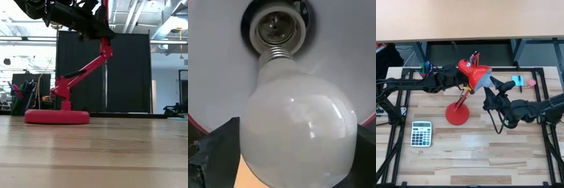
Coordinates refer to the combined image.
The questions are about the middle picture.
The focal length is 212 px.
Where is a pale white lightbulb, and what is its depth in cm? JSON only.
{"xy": [298, 134], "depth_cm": 8.4}
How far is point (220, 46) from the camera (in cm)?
13.2
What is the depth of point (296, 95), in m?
0.088
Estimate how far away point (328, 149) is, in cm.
8.4
